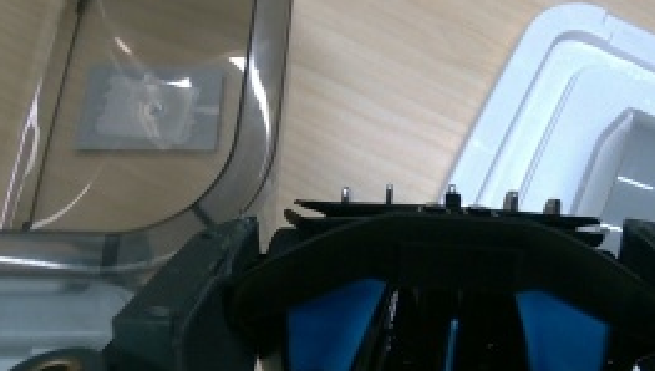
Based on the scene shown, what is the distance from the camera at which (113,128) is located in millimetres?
288

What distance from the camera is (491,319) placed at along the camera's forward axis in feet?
0.280

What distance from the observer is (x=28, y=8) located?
322 mm

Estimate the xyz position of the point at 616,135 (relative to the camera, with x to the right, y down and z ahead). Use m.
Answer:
(0.145, -0.025, 0.257)

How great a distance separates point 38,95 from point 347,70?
159mm

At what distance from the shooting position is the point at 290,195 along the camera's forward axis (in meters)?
0.272

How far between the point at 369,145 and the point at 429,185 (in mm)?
37

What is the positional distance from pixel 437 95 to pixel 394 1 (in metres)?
0.068

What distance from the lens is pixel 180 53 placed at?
0.307 metres

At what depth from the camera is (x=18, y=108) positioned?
297 mm

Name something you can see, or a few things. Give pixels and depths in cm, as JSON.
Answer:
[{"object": "bin", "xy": [150, 105], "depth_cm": 29.2}]

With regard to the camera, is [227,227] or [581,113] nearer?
[227,227]

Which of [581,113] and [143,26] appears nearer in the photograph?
[581,113]

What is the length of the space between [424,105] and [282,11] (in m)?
0.151

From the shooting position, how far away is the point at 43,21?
0.318 meters

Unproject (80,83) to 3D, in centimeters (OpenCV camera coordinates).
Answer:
(-12.6, -5.2, 30.1)

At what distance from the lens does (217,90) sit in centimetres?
29.5
